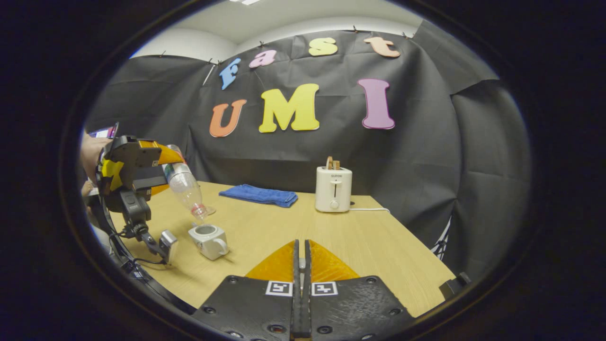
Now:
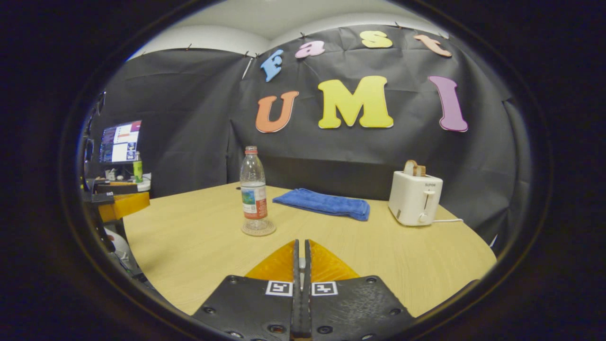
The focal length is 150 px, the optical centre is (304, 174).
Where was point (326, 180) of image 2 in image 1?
[264, 176]
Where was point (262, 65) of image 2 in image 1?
[221, 73]
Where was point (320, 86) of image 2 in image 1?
[263, 95]
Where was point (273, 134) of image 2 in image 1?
[223, 138]
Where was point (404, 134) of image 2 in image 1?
[328, 135]
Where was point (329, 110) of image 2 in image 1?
[267, 116]
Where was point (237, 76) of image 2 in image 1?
[198, 83]
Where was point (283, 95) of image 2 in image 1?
[233, 103]
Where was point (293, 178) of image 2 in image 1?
[238, 176]
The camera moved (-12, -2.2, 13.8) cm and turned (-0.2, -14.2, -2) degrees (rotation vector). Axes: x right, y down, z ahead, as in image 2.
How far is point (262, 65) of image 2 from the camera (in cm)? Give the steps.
Same point in image 1: (221, 73)
Lens distortion: too large to triangulate
Estimated depth ~ 92.8 cm
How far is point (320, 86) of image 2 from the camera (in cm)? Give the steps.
Same point in image 1: (263, 95)
Lens distortion: too large to triangulate
Estimated depth ~ 68.2 cm
